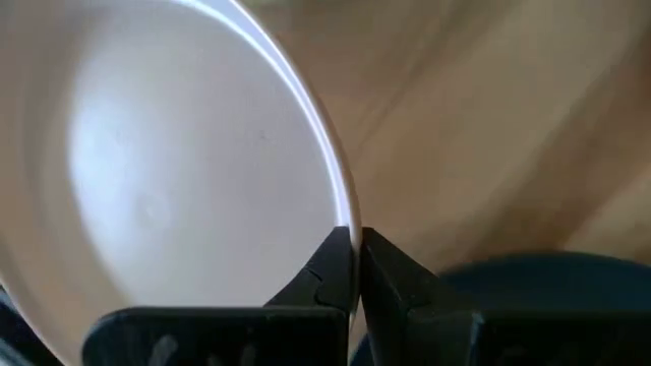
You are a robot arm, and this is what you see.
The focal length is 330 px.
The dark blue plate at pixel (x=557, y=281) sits 149 millimeters from the camera.
